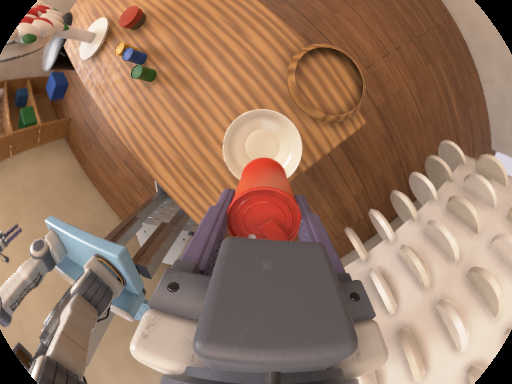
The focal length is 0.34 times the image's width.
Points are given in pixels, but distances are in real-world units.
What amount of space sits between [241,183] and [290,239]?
63 millimetres

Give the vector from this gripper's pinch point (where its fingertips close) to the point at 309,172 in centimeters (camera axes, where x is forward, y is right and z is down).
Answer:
(127.9, 45.0, -17.4)

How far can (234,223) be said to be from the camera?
13.5cm

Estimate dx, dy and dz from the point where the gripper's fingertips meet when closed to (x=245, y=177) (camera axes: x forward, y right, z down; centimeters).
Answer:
(-0.8, -1.7, -2.1)

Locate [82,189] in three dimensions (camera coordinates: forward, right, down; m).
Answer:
(1.429, -2.177, -0.031)

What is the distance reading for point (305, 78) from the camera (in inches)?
20.01

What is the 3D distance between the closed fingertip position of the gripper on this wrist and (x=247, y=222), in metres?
0.04

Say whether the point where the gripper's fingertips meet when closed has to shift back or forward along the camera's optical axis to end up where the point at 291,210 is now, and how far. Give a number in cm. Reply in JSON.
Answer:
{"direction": "back", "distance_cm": 3.9}

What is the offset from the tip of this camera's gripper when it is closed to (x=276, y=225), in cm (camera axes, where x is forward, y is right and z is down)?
(-3.6, 0.8, 1.8)

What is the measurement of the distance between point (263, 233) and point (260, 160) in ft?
0.31

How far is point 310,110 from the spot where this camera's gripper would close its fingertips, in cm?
48.2

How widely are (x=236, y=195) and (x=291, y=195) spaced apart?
0.04m

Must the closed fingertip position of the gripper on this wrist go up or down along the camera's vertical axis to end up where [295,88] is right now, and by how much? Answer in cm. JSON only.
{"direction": "up", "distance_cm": 34.3}

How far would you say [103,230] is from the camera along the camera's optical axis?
1.47 m

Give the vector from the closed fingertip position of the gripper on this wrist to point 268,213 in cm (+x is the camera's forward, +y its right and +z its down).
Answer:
(-3.8, 0.2, 0.9)

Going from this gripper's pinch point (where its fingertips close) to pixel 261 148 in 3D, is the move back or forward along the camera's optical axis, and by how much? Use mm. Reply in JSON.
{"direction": "forward", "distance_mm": 449}

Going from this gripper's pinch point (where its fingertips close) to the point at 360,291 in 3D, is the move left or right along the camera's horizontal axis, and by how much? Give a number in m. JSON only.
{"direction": "right", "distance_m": 0.033}

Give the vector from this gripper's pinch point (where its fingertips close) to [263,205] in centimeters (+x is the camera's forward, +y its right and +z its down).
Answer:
(-4.0, -0.2, 0.3)

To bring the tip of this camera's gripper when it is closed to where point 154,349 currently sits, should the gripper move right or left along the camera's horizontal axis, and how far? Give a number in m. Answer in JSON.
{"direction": "left", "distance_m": 0.036}

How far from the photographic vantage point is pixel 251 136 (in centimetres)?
60.2
